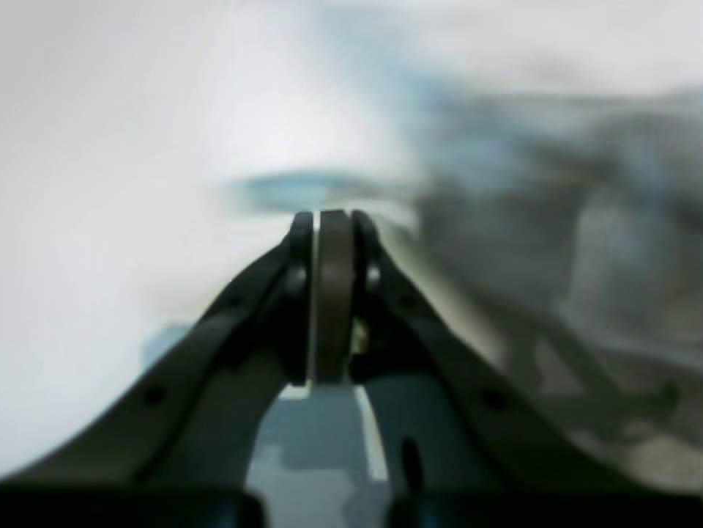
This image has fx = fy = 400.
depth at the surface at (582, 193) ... 15.2 centimetres
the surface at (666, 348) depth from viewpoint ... 16.0 centimetres
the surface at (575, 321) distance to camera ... 15.4 centimetres
